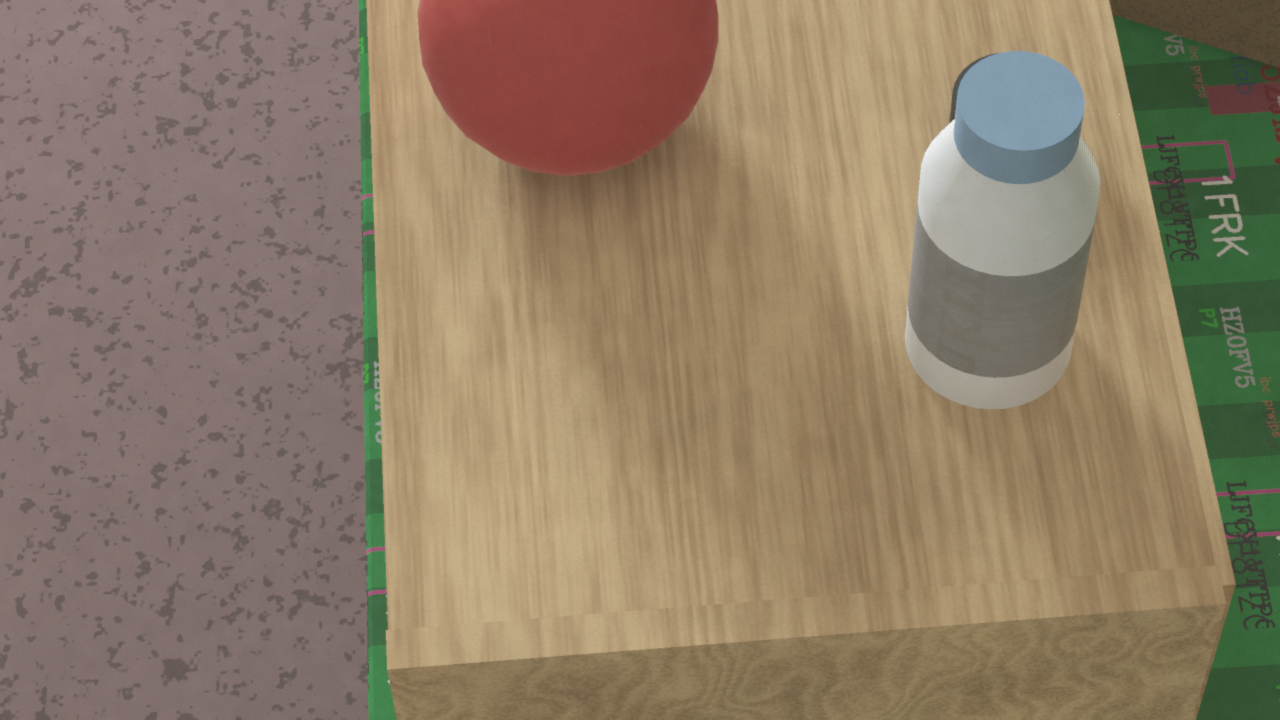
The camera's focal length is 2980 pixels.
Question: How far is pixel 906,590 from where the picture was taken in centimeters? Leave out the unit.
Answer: 74.3

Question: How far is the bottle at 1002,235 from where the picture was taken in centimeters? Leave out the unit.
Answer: 71.3

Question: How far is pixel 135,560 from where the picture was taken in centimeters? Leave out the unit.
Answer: 185.8

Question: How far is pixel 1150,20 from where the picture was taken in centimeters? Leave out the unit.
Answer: 119.1

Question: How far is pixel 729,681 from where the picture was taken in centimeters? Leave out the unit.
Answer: 75.3

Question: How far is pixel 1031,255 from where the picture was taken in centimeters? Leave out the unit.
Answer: 71.7

